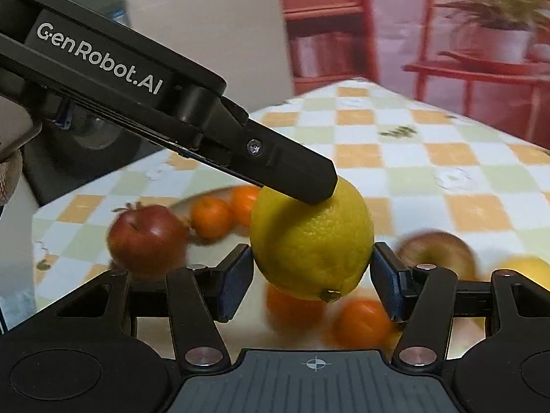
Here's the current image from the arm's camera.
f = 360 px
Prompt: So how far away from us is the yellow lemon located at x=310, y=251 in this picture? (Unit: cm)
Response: 12.8 cm, roughly.

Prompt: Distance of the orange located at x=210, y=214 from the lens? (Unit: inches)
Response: The camera is 11.7 in from the orange located at x=210, y=214.

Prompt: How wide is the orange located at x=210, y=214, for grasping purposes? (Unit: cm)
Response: Probably around 3.8 cm.

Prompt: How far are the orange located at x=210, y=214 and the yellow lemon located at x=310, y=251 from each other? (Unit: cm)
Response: My estimate is 19.1 cm.

